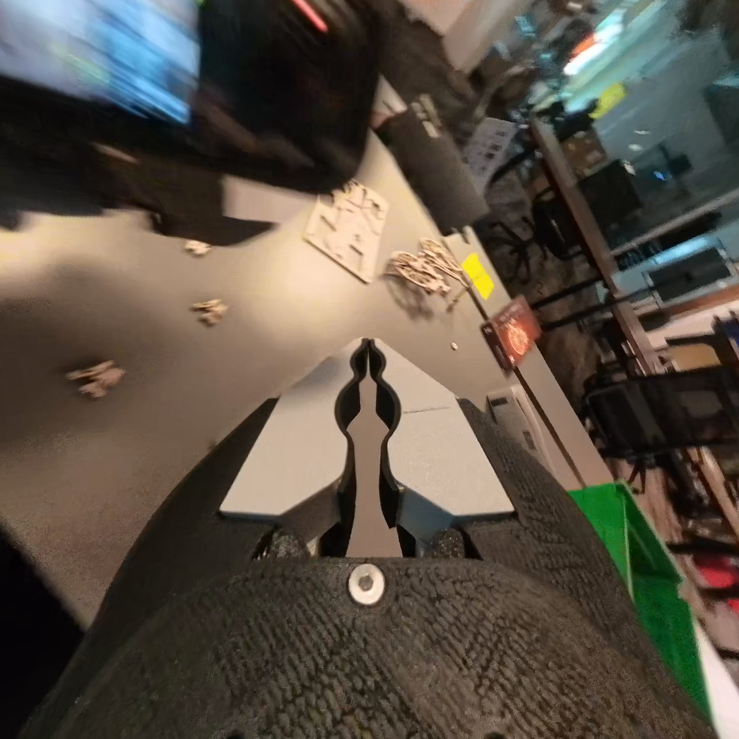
the surface at 297,177 z-depth (inches) = 2.8
the surface at 66,642 z-depth (inches) = 5.7
the surface at 674,572 z-depth (inches) = 18.5
the surface at 350,156 z-depth (inches) = 2.7
the surface at 710,60 z-depth (inches) = 152.6
the surface at 313,425 z-depth (inches) = 3.4
